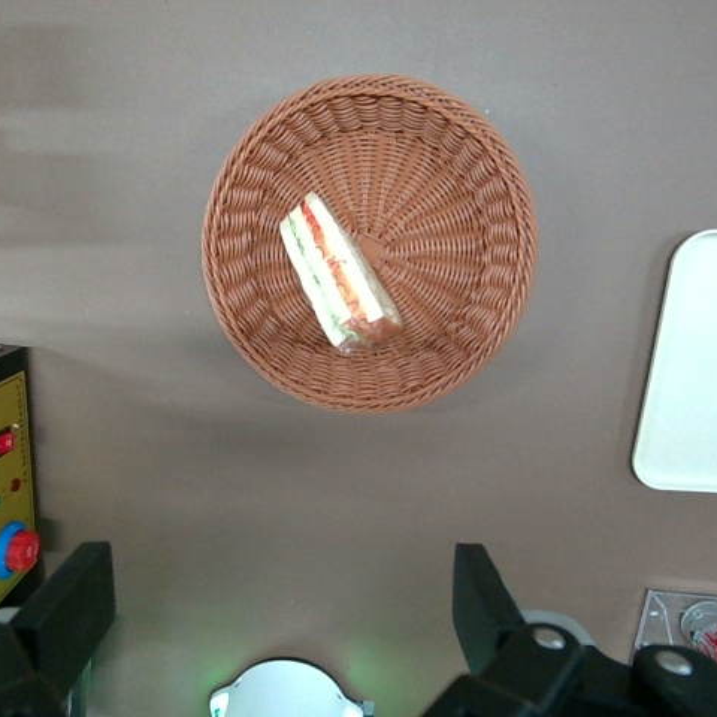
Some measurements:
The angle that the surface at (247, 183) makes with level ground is 61°.
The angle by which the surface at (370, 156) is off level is 3°.
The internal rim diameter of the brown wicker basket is 27.3 cm.
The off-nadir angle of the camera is 15°.
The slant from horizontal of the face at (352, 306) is 33°.
